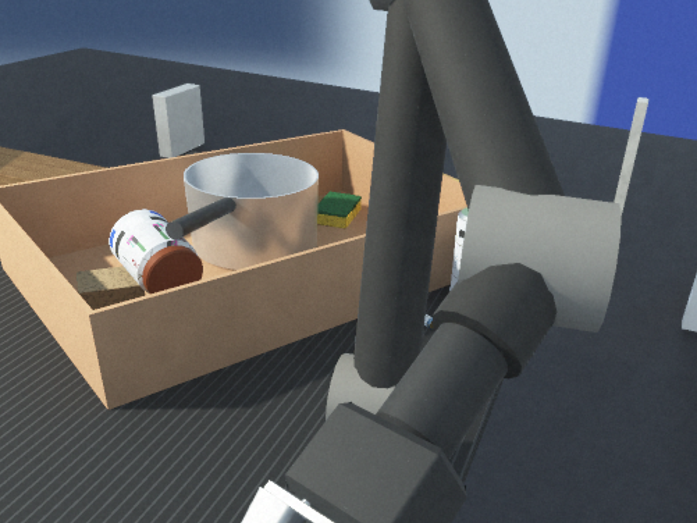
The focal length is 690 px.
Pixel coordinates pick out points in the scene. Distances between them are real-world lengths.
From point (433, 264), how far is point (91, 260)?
50.8 centimetres

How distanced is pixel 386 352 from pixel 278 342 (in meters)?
0.305

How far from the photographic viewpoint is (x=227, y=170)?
46.19 inches

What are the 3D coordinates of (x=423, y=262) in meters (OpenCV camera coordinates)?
(0.065, 0.001, 0.592)

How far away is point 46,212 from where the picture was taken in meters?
1.056

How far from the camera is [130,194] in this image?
112.0 centimetres

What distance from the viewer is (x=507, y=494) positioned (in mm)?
1799

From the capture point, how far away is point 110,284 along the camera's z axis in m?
0.885

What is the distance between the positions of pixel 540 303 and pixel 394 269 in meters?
0.219

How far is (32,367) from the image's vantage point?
837 millimetres

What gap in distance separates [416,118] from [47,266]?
47.2 centimetres

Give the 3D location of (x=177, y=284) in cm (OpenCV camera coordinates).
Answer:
(-20.4, 2.9, 85.9)

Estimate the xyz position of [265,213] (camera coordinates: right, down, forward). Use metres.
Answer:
(-0.117, -0.067, 1.015)

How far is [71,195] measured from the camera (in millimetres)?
1068

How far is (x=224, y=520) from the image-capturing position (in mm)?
627

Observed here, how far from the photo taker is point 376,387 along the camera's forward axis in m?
0.607
